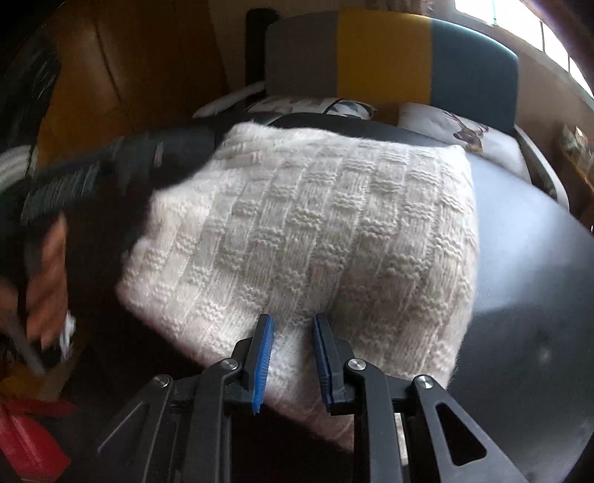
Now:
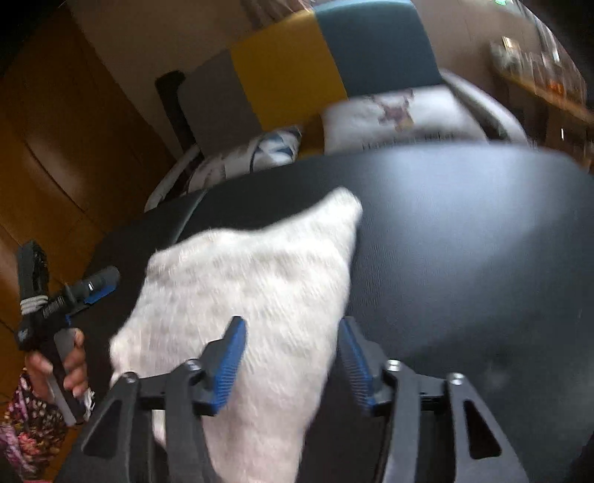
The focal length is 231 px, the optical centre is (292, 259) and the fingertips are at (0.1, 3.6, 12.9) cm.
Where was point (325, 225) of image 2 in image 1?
[443, 162]
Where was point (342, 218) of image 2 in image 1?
[459, 166]
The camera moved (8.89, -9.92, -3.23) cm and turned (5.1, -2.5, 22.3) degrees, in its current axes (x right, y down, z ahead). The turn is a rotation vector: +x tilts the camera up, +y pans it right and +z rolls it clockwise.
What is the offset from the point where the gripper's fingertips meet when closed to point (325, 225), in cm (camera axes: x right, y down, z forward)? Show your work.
In image 1: (443, 162)
Lens distortion: too large to triangulate
Estimated depth ≈ 21.5 cm
Right of the camera = (x - centre x) * depth / focal length = (325 - 292) * 21.5 / 231 = 3.1 cm
Down from the camera = (y - centre y) * depth / focal length = (225 - 259) * 21.5 / 231 = -3.2 cm
From the fingertips = (right, down, depth) - fingertips = (3.1, -3.2, 21.5) - (0.1, 3.6, 12.9) = (3.0, -6.8, 8.6) cm
Would the fingertips close on that exact spot? no
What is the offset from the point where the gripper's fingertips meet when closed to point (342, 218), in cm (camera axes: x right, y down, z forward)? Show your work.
In image 1: (459, 166)
Lens distortion: too large to triangulate
Estimated depth ≈ 22.5 cm
Right of the camera ≈ 5.0 cm
Down from the camera ≈ -4.1 cm
From the fingertips = (right, down, depth) - fingertips = (5.0, -4.1, 22.5) - (0.1, 3.6, 12.9) = (4.9, -7.7, 9.6) cm
Would the fingertips close on that exact spot? no
